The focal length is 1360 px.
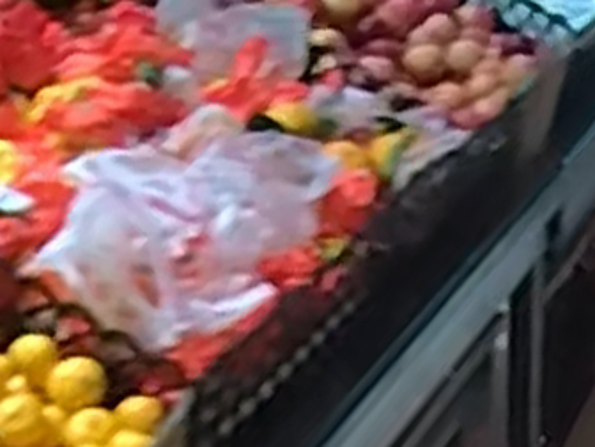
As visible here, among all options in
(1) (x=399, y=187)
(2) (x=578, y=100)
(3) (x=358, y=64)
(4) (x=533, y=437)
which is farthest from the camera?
(4) (x=533, y=437)

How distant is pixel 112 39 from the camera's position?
1.473 m

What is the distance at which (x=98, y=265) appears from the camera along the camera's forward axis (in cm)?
109.6

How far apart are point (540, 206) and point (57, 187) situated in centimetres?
68.0

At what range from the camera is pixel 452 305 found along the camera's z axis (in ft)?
4.667

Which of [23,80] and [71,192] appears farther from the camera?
[23,80]

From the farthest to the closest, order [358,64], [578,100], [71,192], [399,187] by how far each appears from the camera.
[578,100], [358,64], [399,187], [71,192]

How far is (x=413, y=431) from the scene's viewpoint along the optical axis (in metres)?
1.514

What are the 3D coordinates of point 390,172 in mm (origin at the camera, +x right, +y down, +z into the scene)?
(93, -51, 1360)

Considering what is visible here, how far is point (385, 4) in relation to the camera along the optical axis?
5.734ft

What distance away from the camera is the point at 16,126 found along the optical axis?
1342mm

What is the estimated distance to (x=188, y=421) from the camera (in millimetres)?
1029

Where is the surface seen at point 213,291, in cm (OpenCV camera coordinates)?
(-6.9, 5.7, 115.6)

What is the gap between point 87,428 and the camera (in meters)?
1.085

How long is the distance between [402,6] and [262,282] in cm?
67.4

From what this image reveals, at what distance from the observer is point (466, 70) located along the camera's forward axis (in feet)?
5.468

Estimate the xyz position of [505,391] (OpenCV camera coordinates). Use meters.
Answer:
(0.295, 0.239, 1.919)

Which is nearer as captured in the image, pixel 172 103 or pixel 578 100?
pixel 172 103

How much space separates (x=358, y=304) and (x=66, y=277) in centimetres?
32.0

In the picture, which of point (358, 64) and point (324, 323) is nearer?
point (324, 323)

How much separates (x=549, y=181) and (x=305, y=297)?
60.2cm

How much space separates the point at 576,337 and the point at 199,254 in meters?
1.559

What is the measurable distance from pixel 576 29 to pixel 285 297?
794mm
